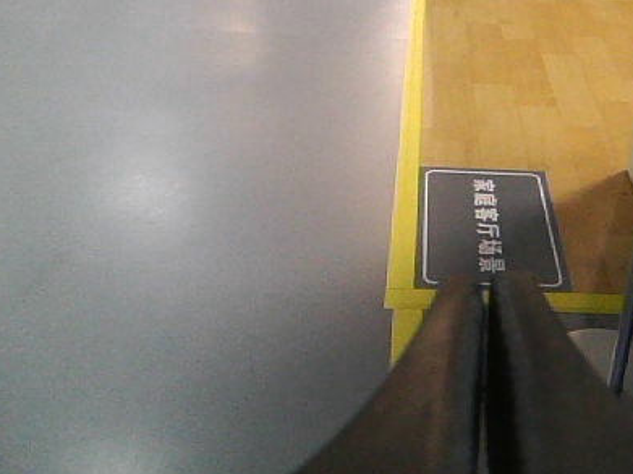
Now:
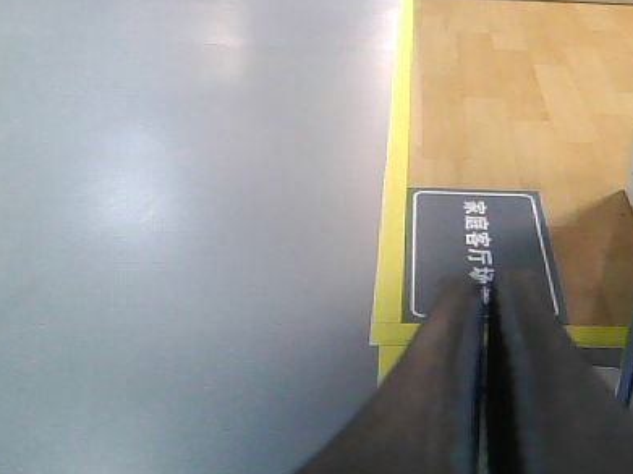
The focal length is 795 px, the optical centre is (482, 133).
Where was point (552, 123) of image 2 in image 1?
[559, 109]
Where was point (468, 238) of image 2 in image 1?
[477, 213]
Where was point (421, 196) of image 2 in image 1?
[433, 175]
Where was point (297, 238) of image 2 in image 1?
[314, 212]
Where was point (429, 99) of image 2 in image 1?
[440, 85]
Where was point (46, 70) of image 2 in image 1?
[73, 55]
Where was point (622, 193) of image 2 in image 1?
[625, 173]
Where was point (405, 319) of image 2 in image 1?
[418, 285]
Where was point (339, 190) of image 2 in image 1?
[354, 168]
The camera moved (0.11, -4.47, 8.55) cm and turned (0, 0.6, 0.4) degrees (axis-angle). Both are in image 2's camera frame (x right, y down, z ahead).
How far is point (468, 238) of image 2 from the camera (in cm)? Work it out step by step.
Match in image 1: (477, 213)
Lens distortion: small
Without the rotation = (477, 213) rotated by (0, -0.6, -0.4) degrees = (469, 213)
Parallax in y = 213 − 238 = -25 px
Pixels from centre = 213 − 133 = 80 px
Depth = (focal length × move down − pixels from centre × move ahead) / parallax = (795 × (-4.47) − 80 × 8.55) / (-25) = (-3553.65 − 684) / (-25) = -4237.65 / (-25) = 169.5 cm
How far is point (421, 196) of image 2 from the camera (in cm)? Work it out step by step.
Match in image 1: (433, 175)
Lens distortion: small
Without the rotation = (433, 175) rotated by (0, -0.6, -0.4) degrees = (425, 175)
Parallax in y = 175 − 196 = -21 px
Pixels from centre = 175 − 133 = 42 px
Depth = (focal length × move down − pixels from centre × move ahead) / parallax = (795 × (-4.47) − 42 × 8.55) / (-21) = (-3553.65 − 359.1) / (-21) = -3912.75 / (-21) = 186.3 cm
